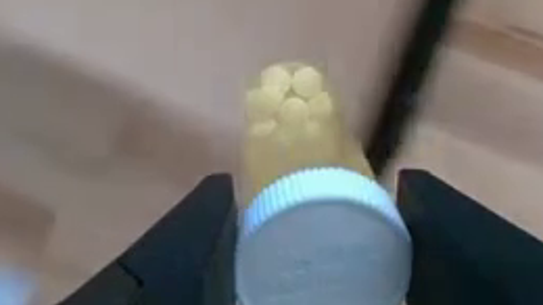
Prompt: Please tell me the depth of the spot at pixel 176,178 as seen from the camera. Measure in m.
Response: about 0.406 metres

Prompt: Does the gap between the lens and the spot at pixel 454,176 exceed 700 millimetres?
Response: no

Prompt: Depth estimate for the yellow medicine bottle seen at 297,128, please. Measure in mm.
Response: about 121 millimetres

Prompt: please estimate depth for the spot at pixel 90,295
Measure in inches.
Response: about 2.7 inches

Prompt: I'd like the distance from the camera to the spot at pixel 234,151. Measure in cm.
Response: about 39.7 centimetres

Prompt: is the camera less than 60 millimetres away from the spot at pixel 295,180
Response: no

